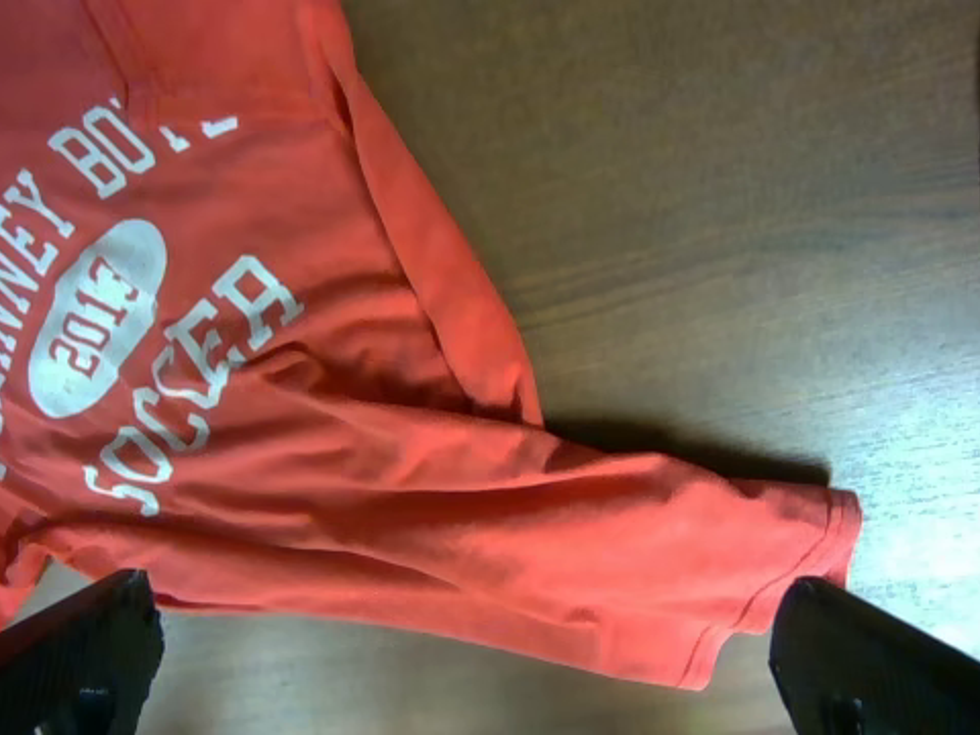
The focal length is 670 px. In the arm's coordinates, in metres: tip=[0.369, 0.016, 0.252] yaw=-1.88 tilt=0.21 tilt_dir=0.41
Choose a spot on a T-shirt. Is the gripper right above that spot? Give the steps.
T-shirt: at (174, 366)
Spot straight below the gripper: (540, 300)
Offset right in the picture ≈ -0.208 m
Offset up in the picture ≈ -0.043 m
Picture right, in the arm's axes = (cos(yaw), sin(yaw)) = (cos(-1.88), sin(-1.88)) = (-0.304, -0.953)
Picture up, in the arm's axes = (-sin(yaw), cos(yaw)) = (0.953, -0.304)
Move = offset right · picture right + offset up · picture up = -0.208 · (-0.304, -0.953) + (-0.043) · (0.953, -0.304) = (0.022, 0.211) m
Target = tip + move = (0.369, 0.016) + (0.022, 0.211) = (0.391, 0.227) m
Distance to move = √(0.022² + 0.211²) = 0.212 m
Lined up (within 0.02 m)? 0.212 ≥ 0.02, so no
